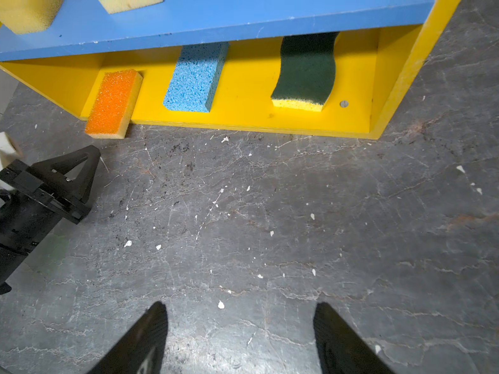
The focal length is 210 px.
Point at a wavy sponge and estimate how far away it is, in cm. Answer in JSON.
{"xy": [27, 16], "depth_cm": 23.9}
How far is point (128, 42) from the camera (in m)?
0.20
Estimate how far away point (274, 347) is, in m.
0.22
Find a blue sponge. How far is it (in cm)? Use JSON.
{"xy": [191, 91], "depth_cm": 31.5}
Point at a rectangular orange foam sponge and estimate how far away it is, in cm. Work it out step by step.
Position in the image: (120, 87)
Edge pixels: (103, 138), (125, 70)
Span in pixels = sqrt((125 - 103)^2 + (138 - 70)^2) = 71 px
True span ≈ 12.0 cm
Distance = focal length * true span / span in pixels = 210 * 12.0 / 71 = 35.5 cm
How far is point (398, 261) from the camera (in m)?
0.21
